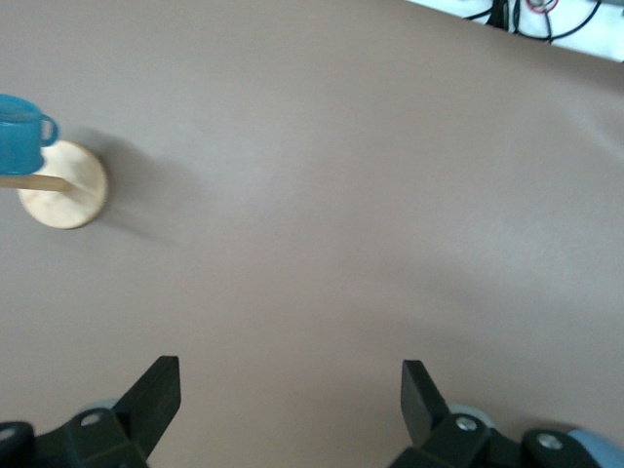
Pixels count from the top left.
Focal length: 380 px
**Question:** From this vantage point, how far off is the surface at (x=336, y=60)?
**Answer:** 54.3 centimeters, roughly.

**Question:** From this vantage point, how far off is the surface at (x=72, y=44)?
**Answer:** 55.7 centimeters, roughly.

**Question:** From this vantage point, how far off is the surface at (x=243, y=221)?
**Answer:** 56.6 centimeters, roughly.

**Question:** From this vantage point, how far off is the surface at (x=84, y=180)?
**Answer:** 55.7 centimeters, roughly.

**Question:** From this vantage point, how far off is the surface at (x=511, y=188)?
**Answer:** 54.7 centimeters, roughly.

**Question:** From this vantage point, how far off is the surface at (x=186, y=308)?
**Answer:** 58.0 centimeters, roughly.

